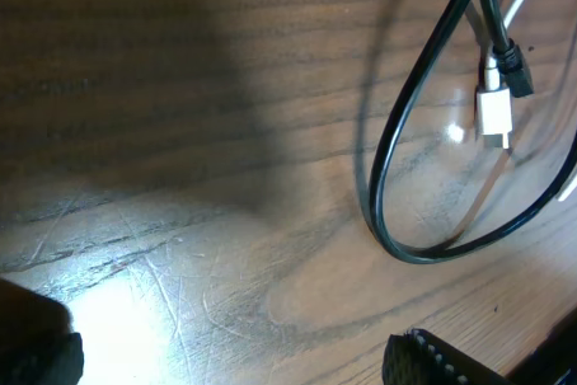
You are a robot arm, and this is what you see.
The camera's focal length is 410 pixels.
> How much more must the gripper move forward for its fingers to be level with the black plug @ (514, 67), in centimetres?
8
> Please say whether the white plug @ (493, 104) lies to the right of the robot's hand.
Yes
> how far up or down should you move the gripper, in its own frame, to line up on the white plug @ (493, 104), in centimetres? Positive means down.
-4
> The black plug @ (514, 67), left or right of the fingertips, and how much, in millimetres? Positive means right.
101
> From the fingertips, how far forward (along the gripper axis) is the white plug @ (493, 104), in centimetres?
8
